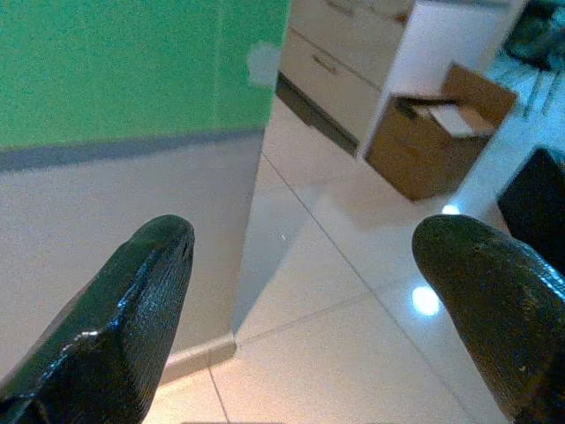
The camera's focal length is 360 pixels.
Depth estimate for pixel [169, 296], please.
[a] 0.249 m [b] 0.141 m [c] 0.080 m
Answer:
c
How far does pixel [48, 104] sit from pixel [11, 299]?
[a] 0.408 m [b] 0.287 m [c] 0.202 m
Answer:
b
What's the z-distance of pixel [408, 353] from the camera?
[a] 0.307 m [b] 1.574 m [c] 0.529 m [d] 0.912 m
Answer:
d
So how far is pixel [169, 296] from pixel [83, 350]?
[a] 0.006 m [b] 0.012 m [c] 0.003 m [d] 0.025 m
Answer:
d
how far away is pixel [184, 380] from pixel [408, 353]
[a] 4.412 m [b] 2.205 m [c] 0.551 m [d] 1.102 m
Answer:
c
